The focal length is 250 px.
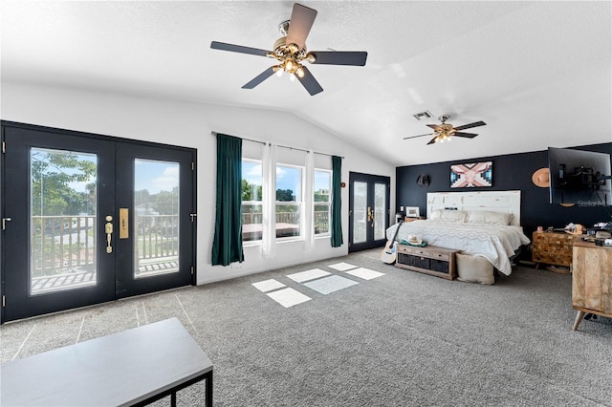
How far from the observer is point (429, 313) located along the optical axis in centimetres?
284

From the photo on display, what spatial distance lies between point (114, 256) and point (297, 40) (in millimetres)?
3241

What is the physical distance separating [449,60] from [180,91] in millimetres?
3297

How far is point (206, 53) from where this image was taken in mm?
2410

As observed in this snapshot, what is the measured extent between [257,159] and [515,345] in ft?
13.3

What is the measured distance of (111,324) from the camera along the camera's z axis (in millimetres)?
2572

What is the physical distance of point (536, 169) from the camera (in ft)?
17.0

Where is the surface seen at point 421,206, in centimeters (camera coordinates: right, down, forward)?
(319, 9, 695)

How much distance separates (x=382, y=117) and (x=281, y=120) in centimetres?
186

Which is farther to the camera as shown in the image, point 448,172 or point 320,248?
point 448,172

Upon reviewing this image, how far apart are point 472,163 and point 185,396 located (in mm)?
6890

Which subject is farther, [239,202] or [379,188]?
[379,188]

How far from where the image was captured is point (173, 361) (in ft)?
3.93

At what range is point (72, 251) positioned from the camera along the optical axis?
115 inches

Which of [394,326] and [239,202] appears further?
[239,202]

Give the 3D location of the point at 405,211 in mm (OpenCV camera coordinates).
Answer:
(2880, 234, 7230)

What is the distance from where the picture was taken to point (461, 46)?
8.66 ft

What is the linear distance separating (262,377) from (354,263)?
3575 millimetres

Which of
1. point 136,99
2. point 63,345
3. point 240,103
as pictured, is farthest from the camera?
point 240,103

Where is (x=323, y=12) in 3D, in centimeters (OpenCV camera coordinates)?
(14, -155, 204)

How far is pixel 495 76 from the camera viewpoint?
3104mm

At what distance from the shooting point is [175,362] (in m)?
1.19

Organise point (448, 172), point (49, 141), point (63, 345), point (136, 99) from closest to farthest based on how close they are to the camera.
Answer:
point (63, 345), point (49, 141), point (136, 99), point (448, 172)
